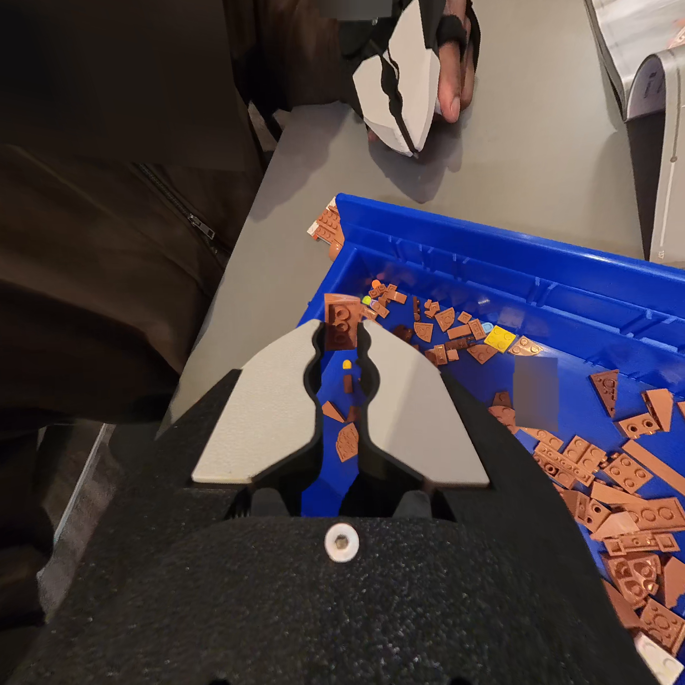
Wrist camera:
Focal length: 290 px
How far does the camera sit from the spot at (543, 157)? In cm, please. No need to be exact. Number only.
25
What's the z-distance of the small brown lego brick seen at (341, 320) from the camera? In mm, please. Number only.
133
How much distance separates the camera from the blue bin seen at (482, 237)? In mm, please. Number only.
150
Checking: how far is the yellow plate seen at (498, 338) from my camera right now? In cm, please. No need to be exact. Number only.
22
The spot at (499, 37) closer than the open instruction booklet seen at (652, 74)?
no
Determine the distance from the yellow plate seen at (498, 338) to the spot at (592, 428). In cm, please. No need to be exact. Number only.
8
